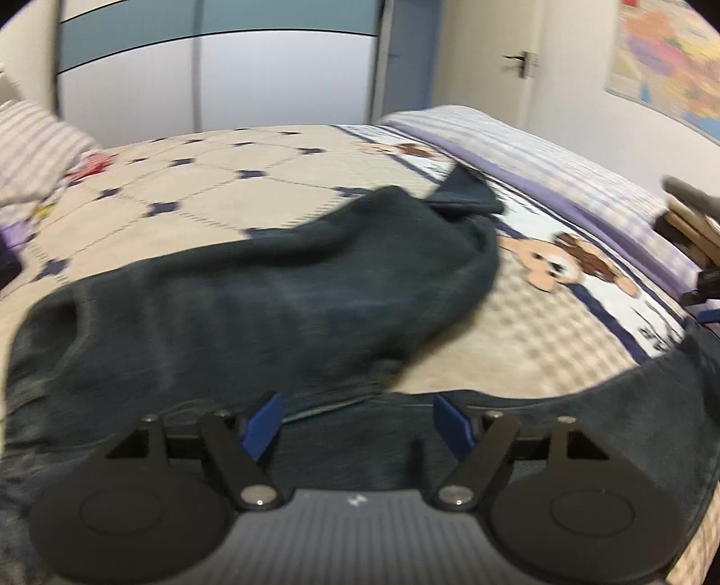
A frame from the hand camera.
| range the surface at (460, 256) to the surface at (413, 91) | 368.6 cm |
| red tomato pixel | no red tomato visible |
| pixel of the jeans | (270, 306) |
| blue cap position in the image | not visible |
| bed (x, y) | (518, 333) |
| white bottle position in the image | not visible |
